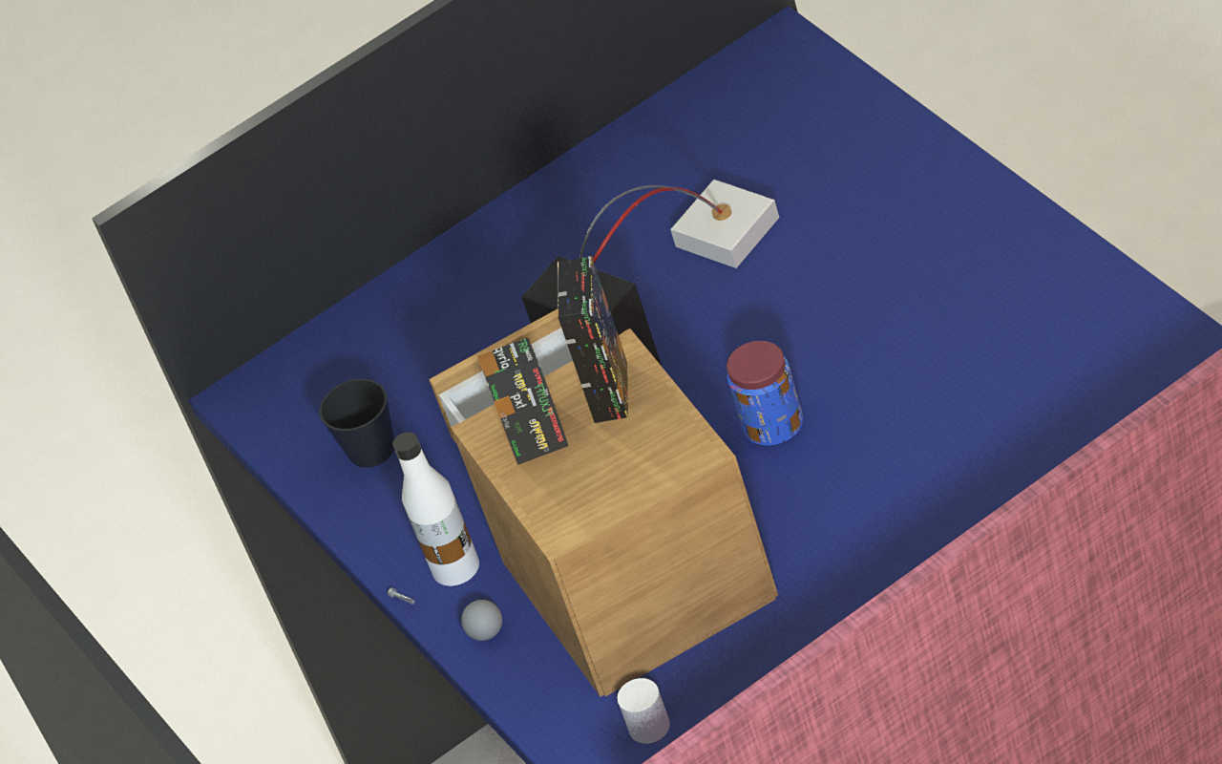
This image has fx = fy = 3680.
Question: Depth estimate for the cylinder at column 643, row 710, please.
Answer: 13.8 feet

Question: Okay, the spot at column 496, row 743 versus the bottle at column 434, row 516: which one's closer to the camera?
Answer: the bottle at column 434, row 516

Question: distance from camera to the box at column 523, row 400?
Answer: 13.7 feet

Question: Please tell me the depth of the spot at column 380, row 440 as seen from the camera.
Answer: 15.1 feet

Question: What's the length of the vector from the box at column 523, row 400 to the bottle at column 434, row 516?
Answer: 0.9 feet

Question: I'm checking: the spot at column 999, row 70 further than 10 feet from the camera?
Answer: yes

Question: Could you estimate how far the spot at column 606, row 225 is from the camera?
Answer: 15.9 feet

